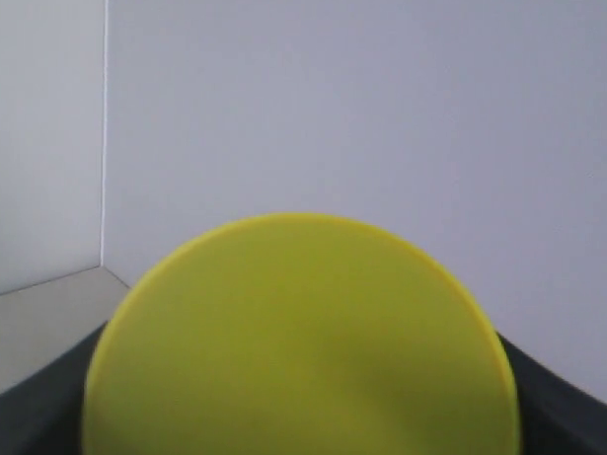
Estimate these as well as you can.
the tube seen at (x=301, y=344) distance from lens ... 8.1 centimetres
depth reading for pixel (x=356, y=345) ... 8.2 centimetres
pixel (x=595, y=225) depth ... 32.7 centimetres
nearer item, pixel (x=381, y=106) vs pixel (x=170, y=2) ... pixel (x=381, y=106)
